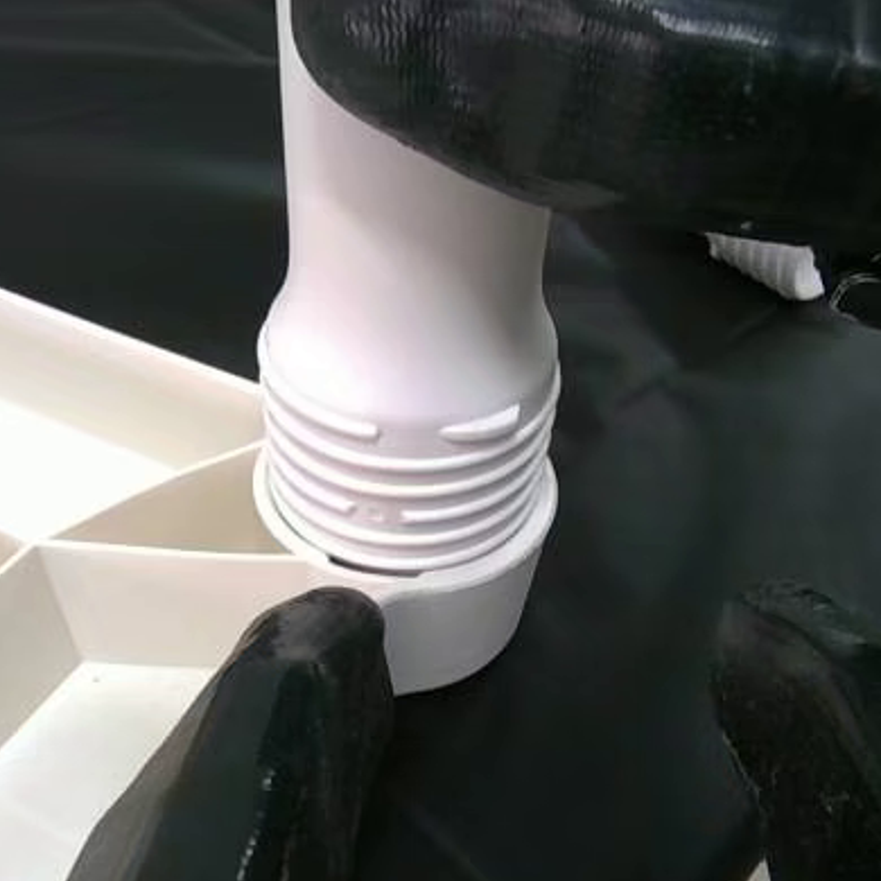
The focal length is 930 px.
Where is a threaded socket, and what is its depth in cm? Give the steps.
Location: (412, 507)
Edges: (258, 342), (556, 352)
Size in pixels = √((556 - 258)² + (352 - 342)²) = 298 px
Physical size ≈ 4.3 cm
Depth = focal length × physical size / size in pixels = 930 × 4.3 / 298 = 13.4 cm
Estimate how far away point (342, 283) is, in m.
0.118
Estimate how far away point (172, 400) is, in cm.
19.2
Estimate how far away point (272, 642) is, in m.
0.095
